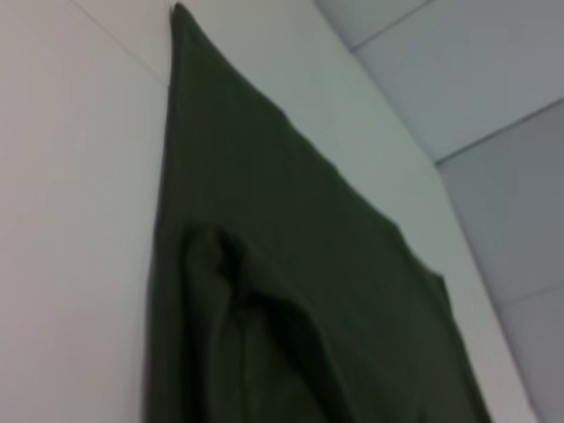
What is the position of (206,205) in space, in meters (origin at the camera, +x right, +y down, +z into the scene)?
(-0.043, -0.006, 0.331)

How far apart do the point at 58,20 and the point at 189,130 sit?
0.101 metres

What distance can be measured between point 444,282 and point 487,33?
0.545m

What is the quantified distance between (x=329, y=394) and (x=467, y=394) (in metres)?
0.332

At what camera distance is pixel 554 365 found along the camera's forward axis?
916 millimetres

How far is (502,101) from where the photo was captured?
113.8cm

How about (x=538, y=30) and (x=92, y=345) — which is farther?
(x=538, y=30)

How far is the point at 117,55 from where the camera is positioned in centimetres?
32.9

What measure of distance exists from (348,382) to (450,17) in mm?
829

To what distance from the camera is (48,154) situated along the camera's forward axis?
243 millimetres

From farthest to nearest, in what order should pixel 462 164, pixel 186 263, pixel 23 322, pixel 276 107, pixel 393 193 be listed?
1. pixel 462 164
2. pixel 393 193
3. pixel 276 107
4. pixel 186 263
5. pixel 23 322

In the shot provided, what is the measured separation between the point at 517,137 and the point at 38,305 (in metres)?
1.157

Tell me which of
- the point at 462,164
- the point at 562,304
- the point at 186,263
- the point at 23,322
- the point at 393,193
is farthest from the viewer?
the point at 462,164

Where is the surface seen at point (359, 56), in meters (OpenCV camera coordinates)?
(0.163, -0.307, 1.045)

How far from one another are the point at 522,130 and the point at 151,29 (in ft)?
3.278

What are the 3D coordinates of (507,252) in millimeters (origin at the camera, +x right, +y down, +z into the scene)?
(454, 73, 1064)

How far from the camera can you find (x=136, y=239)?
0.265 meters

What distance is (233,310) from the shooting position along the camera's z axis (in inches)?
11.85

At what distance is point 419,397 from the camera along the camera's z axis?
47.7 cm

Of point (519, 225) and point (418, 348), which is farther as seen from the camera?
point (519, 225)

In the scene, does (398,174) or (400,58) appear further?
(400,58)

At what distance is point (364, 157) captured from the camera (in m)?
0.741

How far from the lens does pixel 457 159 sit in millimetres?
1233
